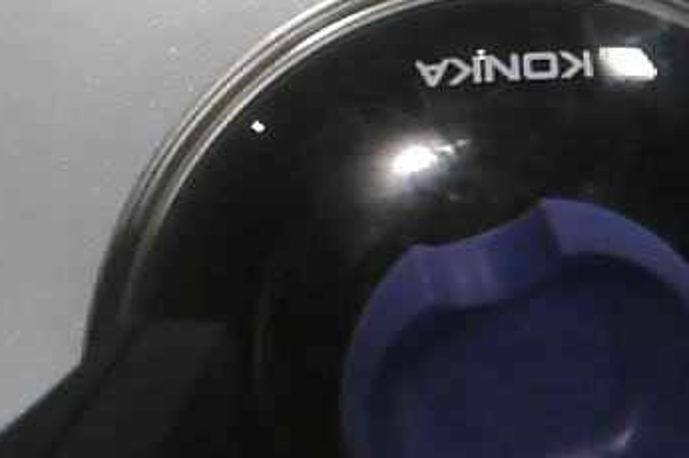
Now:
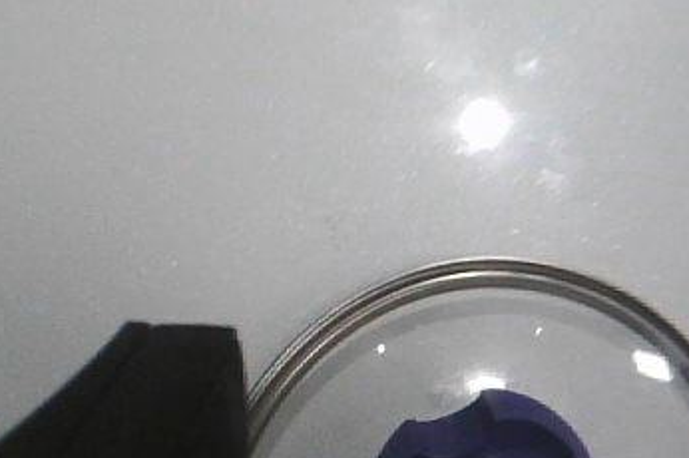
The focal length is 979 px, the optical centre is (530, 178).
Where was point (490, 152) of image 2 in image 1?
out of view
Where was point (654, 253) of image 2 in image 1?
out of view
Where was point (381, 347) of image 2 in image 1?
out of view
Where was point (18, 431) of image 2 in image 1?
on the gripper
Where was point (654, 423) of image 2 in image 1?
out of view
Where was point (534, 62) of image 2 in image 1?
out of view
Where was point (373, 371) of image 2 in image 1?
out of view
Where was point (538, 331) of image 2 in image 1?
out of view
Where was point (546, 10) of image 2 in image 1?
out of view
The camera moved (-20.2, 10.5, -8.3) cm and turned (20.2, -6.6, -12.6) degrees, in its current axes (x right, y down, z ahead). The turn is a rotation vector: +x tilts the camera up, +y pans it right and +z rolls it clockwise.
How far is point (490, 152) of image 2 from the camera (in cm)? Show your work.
In image 1: out of view, so can't triangulate
Depth ~ 35.4 cm
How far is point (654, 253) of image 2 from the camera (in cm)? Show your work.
In image 1: out of view, so can't triangulate
Depth ~ 33.8 cm
